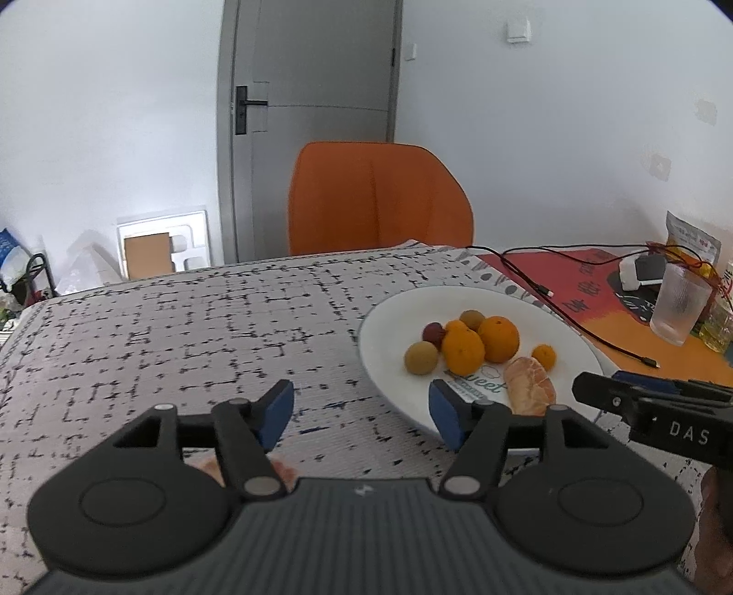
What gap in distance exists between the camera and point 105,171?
114.9 cm

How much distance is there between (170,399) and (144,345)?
91 millimetres

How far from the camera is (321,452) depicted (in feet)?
0.670

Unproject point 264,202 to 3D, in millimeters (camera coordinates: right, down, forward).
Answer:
(-473, -496, 1536)

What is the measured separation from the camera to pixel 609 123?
0.603 m

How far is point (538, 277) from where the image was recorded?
0.492 meters

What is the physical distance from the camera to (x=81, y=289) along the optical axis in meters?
1.123

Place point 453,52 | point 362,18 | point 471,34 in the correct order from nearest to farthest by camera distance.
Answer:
point 471,34 < point 453,52 < point 362,18

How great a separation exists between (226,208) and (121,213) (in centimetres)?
53.4

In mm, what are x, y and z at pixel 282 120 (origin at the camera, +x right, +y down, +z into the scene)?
(-372, -857, 1380)

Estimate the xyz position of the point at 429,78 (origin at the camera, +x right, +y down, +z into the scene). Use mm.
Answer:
(289, -1004, 1246)

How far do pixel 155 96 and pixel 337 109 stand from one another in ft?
2.878

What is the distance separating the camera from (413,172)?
795 millimetres

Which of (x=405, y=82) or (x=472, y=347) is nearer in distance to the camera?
(x=472, y=347)

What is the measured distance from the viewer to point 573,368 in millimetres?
251

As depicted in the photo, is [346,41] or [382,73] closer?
[346,41]

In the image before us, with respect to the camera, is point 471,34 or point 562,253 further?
point 471,34

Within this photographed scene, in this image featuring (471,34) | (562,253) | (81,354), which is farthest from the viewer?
(471,34)

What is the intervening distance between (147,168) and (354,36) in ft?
3.819

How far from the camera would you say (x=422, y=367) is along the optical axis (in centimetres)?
26.2

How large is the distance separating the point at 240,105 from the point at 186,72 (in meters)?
0.324

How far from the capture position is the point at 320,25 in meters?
1.196

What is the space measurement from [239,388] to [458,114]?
1303 millimetres
